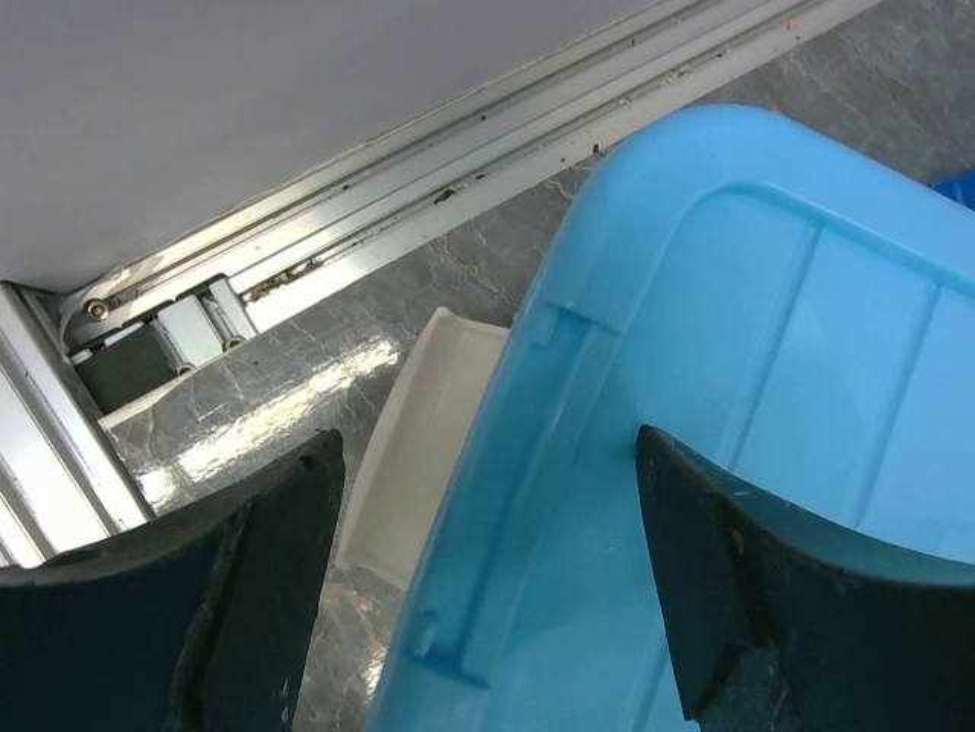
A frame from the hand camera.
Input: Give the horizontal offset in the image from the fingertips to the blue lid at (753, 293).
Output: Right by 6.8 centimeters.
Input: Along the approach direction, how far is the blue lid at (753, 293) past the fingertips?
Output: 3.2 centimeters.
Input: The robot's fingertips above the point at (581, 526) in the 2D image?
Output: Yes.
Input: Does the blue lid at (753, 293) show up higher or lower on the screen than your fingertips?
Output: Higher.
